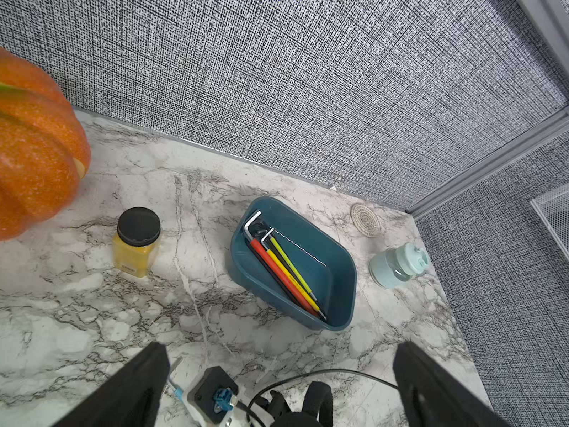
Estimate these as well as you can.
[INFO] the pumpkin sideways correction: left 25.2 centimetres
[INFO] required lateral move for the yellow jar: left
[INFO] range to the pumpkin: 21.8 centimetres
[INFO] fingertip plane to the yellow jar: 16.1 centimetres
[INFO] the pumpkin up/down offset (gripper frame): up 4.3 centimetres
